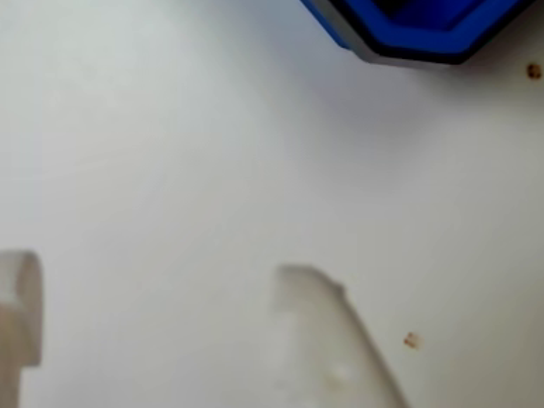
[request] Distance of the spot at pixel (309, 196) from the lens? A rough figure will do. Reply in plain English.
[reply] Approximately 21 cm.
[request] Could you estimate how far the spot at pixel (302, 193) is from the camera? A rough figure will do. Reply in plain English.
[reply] It's 21 cm away.
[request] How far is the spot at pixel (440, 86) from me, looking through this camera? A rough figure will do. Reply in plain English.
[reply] Roughly 23 cm.
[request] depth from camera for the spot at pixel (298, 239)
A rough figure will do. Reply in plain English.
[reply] Approximately 20 cm.
